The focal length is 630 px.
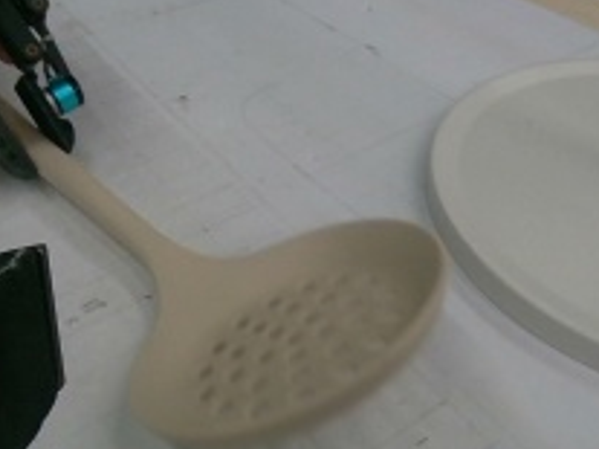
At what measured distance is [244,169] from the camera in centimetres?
29.6

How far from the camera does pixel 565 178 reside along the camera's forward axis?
0.270 meters

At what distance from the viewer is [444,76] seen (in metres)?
0.357

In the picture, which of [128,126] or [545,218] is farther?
[128,126]

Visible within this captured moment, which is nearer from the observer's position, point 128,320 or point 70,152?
point 128,320

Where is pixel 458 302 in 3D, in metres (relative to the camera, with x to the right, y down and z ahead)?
(0.059, 0.029, 0.235)

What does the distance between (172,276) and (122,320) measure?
2.4 cm

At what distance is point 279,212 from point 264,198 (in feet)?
0.038

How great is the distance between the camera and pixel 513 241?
0.241 m

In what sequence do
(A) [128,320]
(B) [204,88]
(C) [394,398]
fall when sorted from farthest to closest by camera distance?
(B) [204,88] → (A) [128,320] → (C) [394,398]

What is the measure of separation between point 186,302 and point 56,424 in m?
0.058

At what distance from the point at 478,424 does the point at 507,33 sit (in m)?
0.277

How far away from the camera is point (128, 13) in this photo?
426mm

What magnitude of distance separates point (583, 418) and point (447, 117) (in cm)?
15.5

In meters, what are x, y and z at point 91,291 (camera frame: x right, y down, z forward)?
(-0.081, 0.026, 0.241)

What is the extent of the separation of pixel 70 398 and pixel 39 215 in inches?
3.94

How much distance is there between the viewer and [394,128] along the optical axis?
320 millimetres

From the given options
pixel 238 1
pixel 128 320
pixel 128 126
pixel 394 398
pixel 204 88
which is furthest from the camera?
pixel 238 1

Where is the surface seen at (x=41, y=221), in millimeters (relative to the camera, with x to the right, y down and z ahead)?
(-113, -1, 271)

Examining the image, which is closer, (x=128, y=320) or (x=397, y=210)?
(x=128, y=320)

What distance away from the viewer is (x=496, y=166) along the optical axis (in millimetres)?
276

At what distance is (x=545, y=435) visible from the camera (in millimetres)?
195

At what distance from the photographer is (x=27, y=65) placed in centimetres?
27.6
